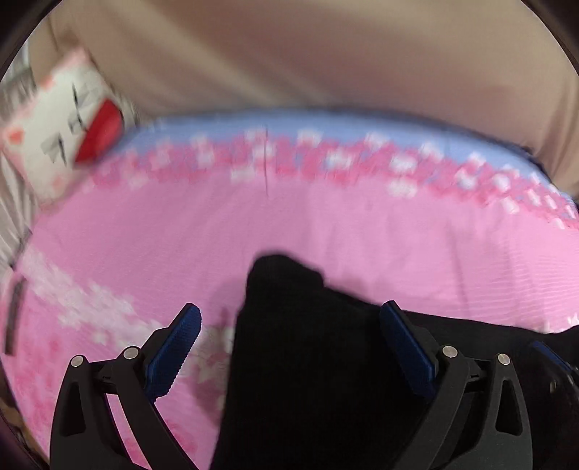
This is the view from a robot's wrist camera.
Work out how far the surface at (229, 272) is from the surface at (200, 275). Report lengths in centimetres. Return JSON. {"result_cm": 2.9}
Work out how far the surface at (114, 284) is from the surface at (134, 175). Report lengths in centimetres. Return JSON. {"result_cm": 23.5}
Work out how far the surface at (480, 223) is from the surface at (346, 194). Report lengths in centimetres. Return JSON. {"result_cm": 18.7}
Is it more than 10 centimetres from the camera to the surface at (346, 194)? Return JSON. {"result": true}
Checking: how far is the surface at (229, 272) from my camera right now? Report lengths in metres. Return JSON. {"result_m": 0.199}
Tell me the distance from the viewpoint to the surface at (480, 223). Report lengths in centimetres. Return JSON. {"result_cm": 20.8}
